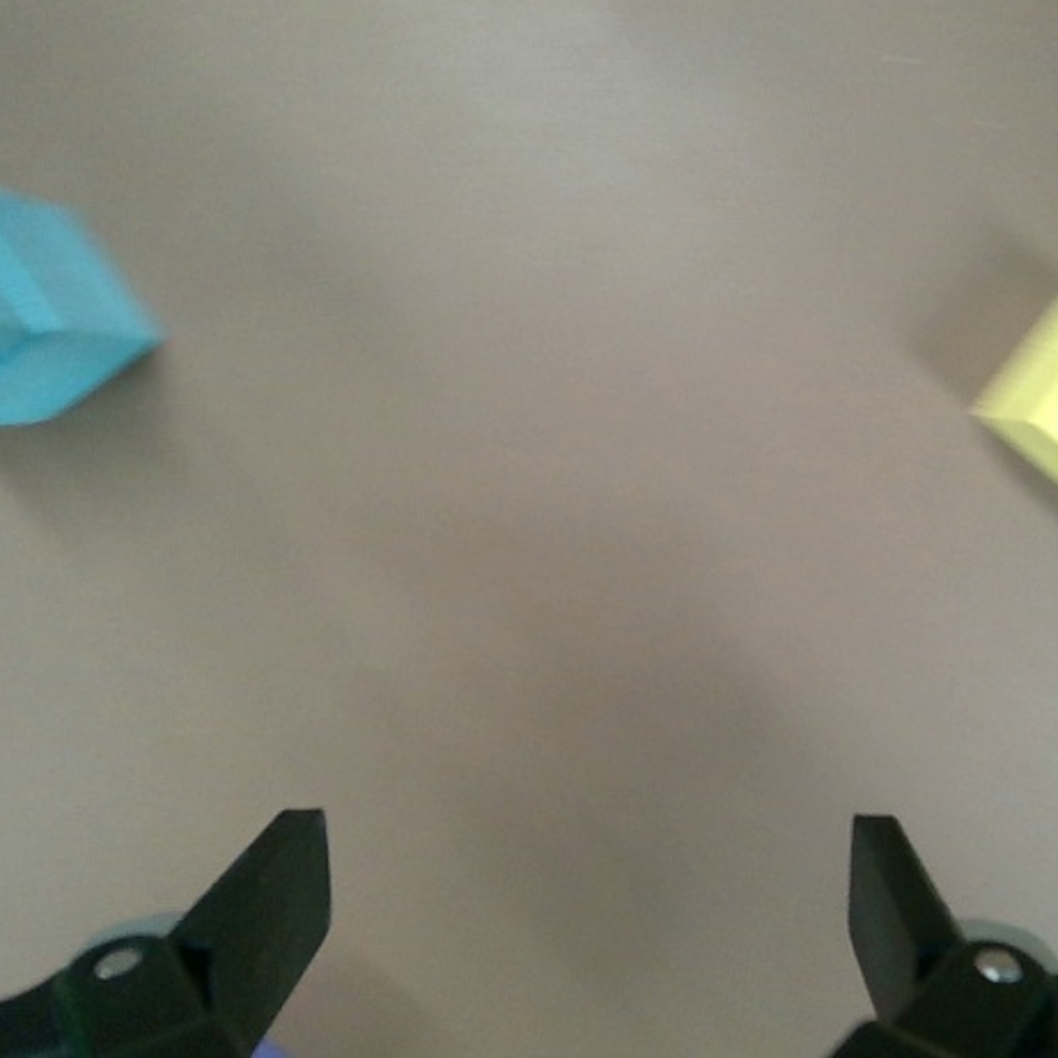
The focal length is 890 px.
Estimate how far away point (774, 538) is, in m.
0.36
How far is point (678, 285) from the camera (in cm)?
34.6
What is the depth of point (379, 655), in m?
0.37
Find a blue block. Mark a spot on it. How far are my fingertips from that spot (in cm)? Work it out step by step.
Where the fingertips would meet: pixel (599, 834), depth ≈ 16.4 cm
Blue block: pixel (26, 313), depth ≈ 28.1 cm
Ahead = object depth − fingertip depth = 28.1 − 16.4 = 11.7 cm
Right of the fingertips ≈ -19.1 cm
Down from the fingertips ≈ -12.3 cm
Distance = √(ahead² + right² + down²) = √(11.7² + (-19.1)² + (-12.3)²) = 25.6 cm
